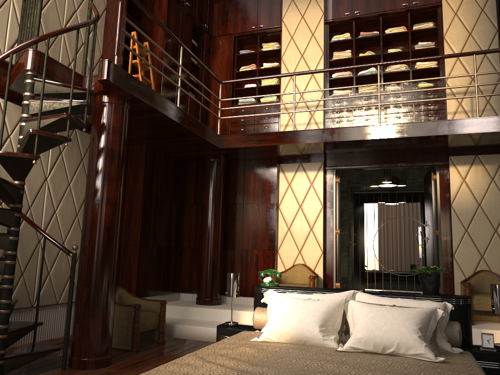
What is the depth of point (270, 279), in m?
3.44
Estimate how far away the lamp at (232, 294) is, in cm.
332.2
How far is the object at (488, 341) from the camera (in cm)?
263.8
